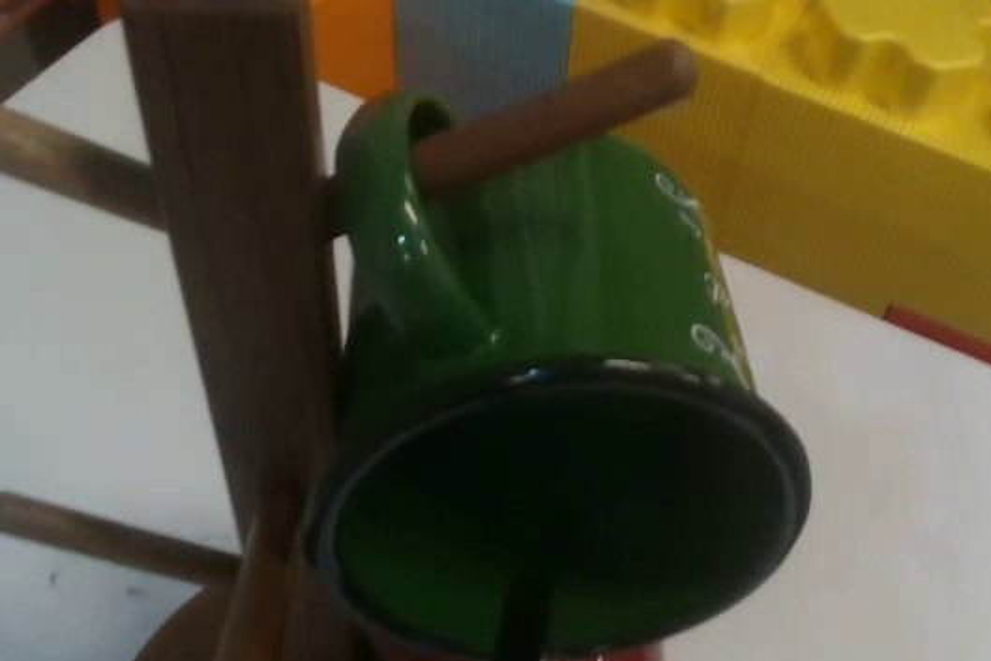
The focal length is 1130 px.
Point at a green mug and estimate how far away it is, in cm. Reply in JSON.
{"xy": [555, 424], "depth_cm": 24.8}
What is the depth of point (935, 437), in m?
0.500
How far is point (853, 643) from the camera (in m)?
0.433
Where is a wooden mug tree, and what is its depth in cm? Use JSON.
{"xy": [255, 656], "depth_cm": 19.1}
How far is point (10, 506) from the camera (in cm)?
24.0
